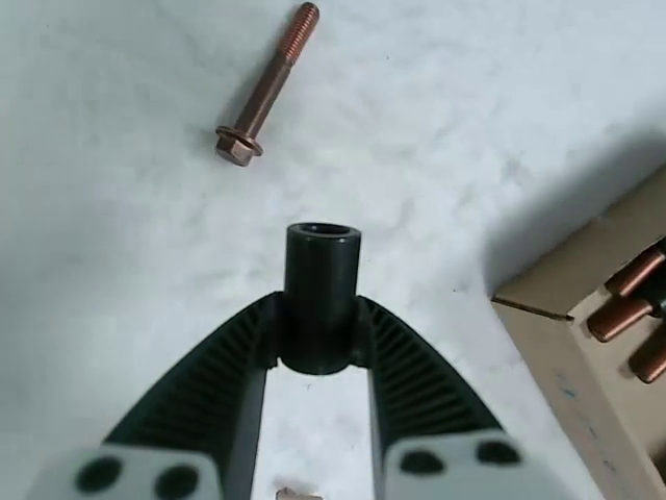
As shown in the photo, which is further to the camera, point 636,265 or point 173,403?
point 636,265

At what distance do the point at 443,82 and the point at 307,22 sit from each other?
0.071 m

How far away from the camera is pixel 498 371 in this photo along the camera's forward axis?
0.234 metres

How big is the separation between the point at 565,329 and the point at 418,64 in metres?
0.135

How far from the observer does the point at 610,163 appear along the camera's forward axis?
245 millimetres

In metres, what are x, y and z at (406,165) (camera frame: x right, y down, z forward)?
(0.037, -0.037, 0.225)

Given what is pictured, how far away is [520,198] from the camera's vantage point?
0.772 ft

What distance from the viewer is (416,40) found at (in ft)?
0.741

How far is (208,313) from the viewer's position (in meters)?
0.209

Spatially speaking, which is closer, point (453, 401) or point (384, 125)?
point (453, 401)

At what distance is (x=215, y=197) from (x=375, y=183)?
74 mm

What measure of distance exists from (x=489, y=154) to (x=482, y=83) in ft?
0.114

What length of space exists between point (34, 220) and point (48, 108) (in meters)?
0.047

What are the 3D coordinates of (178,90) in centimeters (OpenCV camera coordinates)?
(-6.7, -6.8, 21.1)

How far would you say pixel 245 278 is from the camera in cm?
21.2

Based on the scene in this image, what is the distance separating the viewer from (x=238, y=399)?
0.306ft

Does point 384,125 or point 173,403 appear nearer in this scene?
point 173,403

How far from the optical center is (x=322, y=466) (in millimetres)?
218

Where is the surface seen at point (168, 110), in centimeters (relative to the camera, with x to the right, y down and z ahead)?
(-7.1, -5.8, 21.0)

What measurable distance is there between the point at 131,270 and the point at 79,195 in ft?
0.125

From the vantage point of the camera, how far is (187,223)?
0.208 meters
